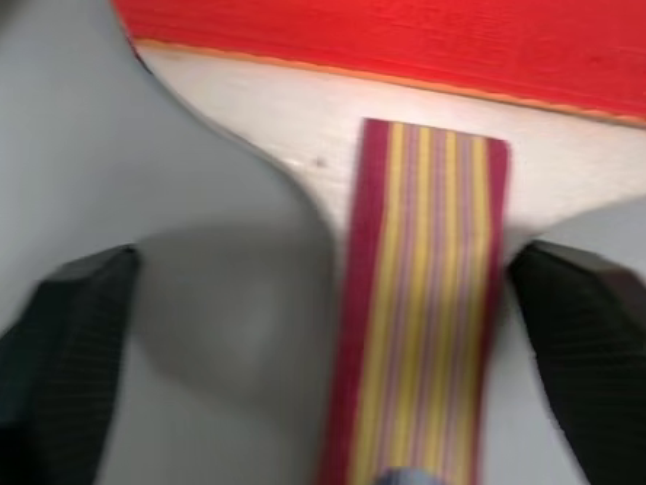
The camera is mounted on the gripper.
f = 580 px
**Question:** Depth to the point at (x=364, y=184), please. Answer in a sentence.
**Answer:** The image puts the point at (x=364, y=184) at a depth of 98 mm.

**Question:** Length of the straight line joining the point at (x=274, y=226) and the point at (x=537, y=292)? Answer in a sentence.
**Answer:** The point at (x=274, y=226) and the point at (x=537, y=292) sit about 47 mm from each other.

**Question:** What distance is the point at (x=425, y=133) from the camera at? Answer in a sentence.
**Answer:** The range from the camera to the point at (x=425, y=133) is 105 mm.

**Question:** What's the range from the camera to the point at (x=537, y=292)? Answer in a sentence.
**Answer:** Relative to the camera, the point at (x=537, y=292) sits at a depth of 92 mm.

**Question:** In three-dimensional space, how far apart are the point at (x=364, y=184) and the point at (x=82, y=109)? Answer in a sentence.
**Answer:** The estimated distance from the point at (x=82, y=109) to the point at (x=364, y=184) is 58 mm.

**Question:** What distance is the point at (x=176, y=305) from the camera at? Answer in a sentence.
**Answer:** Seen from the camera, the point at (x=176, y=305) lies at a depth of 106 mm.

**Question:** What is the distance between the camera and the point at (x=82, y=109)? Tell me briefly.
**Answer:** The depth of the point at (x=82, y=109) is 108 mm.

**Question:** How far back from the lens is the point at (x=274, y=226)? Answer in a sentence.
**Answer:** Seen from the camera, the point at (x=274, y=226) lies at a depth of 111 mm.

